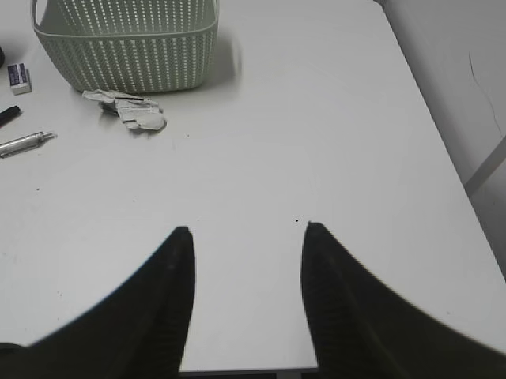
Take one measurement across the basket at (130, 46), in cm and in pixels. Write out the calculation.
True size ≈ 17.9 cm
Opposite edges: (43, 46), (213, 46)
Apparent size = 213 - 43 = 170 px
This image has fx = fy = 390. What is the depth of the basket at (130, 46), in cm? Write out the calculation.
Distance from the camera = focal length * true size / apparent size = 390 * 17.9 / 170 = 41.1 cm
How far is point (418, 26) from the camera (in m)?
0.579
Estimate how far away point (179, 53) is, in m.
0.440
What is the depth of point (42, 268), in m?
0.343
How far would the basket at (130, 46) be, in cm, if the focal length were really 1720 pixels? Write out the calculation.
Distance from the camera = focal length * true size / apparent size = 1720 * 17.9 / 170 = 181.1 cm
